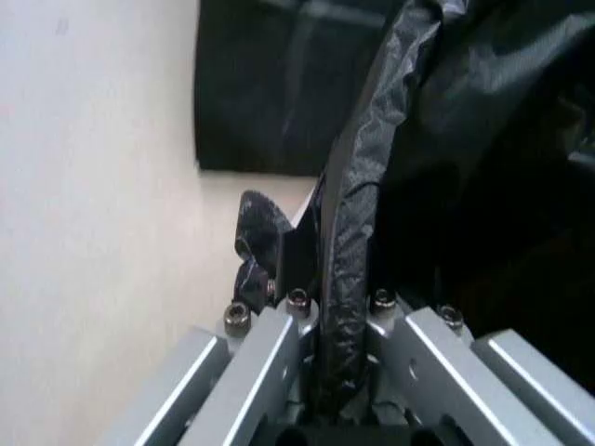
Of the spot at pixel x=264, y=36 and the spot at pixel x=300, y=239, nearest the camera position is the spot at pixel x=300, y=239.
Of the spot at pixel x=138, y=336 and the spot at pixel x=77, y=81, nearest the camera position is the spot at pixel x=77, y=81.
The photo places the spot at pixel x=84, y=250 at a depth of 31.5 cm.
Measured from the camera, the spot at pixel x=16, y=291 is 31.4 cm away.
The range from the camera to the spot at pixel x=262, y=105 is 27.6 cm.
